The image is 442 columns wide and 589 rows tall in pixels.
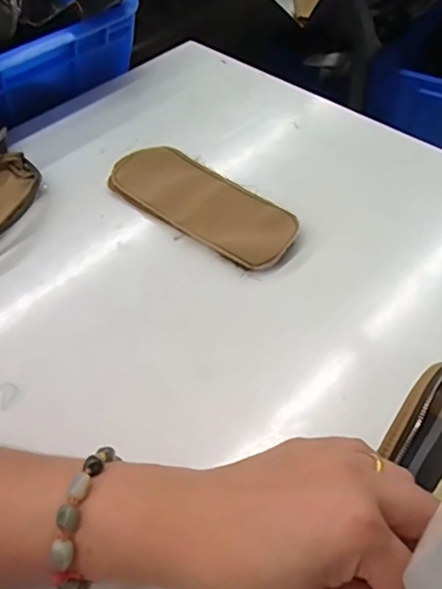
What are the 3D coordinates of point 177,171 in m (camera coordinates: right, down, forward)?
(-0.041, -0.115, 0.477)

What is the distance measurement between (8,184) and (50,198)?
0.050m

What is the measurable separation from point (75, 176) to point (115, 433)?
10.39 inches

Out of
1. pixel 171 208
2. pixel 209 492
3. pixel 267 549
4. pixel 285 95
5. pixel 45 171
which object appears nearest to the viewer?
pixel 267 549

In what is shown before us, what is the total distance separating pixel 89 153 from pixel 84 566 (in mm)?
402

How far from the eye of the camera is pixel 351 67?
45.76 inches

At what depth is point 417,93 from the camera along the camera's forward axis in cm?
108.5

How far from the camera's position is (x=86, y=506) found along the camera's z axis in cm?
23.3

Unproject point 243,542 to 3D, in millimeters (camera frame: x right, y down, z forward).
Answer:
(9, 106, 218)

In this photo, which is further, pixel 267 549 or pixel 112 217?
pixel 112 217

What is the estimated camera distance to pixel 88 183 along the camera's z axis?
485 mm

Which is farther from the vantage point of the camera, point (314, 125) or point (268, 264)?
point (314, 125)

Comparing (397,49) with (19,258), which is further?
(397,49)

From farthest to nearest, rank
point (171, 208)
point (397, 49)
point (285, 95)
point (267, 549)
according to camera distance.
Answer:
point (397, 49) → point (285, 95) → point (171, 208) → point (267, 549)

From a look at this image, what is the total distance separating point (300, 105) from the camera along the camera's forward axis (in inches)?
21.40

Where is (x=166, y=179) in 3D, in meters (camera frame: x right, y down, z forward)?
(-0.051, -0.107, 0.472)

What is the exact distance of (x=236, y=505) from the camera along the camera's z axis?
232 mm

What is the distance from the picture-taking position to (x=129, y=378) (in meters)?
0.361

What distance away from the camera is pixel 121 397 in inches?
14.00

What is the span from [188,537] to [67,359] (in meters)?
0.181

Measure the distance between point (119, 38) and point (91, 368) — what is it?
1.370ft

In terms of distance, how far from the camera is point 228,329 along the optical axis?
38.0cm

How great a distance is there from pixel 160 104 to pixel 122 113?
1.75 inches
